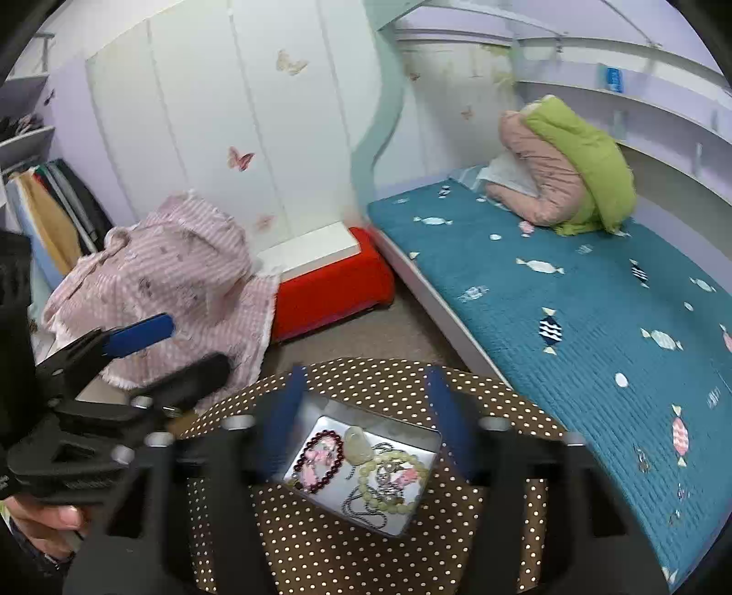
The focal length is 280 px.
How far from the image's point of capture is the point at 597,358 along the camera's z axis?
520mm

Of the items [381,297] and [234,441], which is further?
[381,297]

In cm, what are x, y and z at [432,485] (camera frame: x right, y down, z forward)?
(6.3, 17.8, 22.0)

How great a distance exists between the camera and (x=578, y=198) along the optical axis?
0.80m

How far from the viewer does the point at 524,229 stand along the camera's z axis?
996 millimetres

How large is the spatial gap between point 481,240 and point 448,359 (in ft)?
1.65

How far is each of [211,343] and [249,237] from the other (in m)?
0.71

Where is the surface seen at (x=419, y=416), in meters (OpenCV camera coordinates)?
(0.058, 0.127, 0.281)

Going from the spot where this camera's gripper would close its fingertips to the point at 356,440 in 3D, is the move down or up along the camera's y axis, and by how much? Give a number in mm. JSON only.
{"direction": "down", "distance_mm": 111}

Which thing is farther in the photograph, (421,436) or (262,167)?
(262,167)

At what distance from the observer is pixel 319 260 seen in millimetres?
1210

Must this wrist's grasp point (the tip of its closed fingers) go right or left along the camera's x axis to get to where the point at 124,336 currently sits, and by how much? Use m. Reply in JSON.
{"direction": "left", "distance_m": 0.160}

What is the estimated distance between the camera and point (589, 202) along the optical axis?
0.78m

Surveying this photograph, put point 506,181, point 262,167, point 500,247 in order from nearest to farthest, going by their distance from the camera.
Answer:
point 500,247 < point 506,181 < point 262,167

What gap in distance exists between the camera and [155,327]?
0.16 metres

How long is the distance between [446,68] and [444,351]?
1.45 m

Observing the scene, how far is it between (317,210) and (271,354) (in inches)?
30.14

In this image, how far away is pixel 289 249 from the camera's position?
134.1cm

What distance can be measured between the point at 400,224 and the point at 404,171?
402 mm

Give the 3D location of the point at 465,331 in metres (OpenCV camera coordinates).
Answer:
(0.275, 0.092, 0.746)

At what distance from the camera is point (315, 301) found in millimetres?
1258

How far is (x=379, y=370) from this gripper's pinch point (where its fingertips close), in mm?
217

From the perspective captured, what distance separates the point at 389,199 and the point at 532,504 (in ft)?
4.65

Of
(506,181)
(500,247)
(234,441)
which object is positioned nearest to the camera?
(234,441)

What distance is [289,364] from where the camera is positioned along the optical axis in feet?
4.23

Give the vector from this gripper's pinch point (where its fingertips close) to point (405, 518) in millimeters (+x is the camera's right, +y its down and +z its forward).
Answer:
(35, 162, 67)

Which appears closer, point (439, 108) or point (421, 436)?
point (421, 436)
